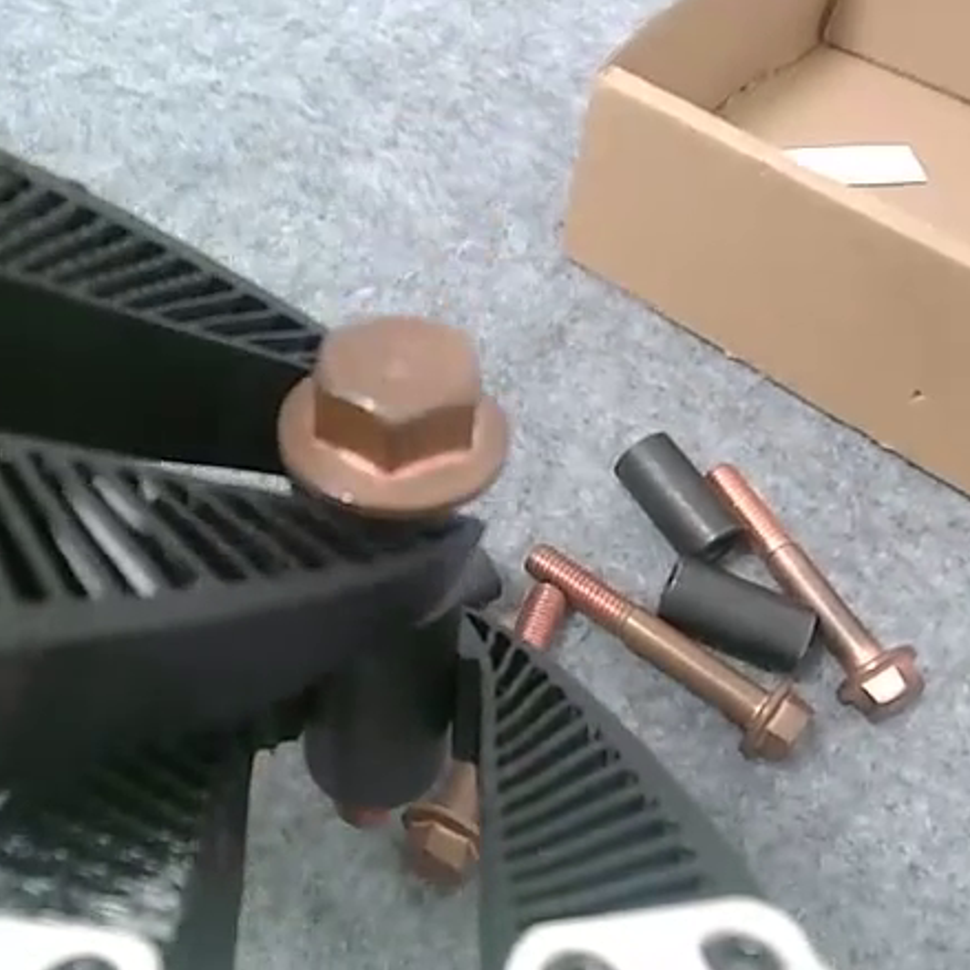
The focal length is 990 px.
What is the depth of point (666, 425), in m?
0.290
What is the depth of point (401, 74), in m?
0.384
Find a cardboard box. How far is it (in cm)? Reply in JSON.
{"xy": [907, 306], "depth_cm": 25.2}
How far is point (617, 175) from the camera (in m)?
0.293
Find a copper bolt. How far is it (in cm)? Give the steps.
Position in the image: (774, 719)
Opposite edges: (587, 569), (795, 743)
Apparent span = sqrt((795 - 587)**2 + (743 - 569)**2) = 271 px
Physical span ~ 6.2 cm
Distance = focal length * physical span / apparent span = 990 * 6.2 / 271 = 22.6 cm
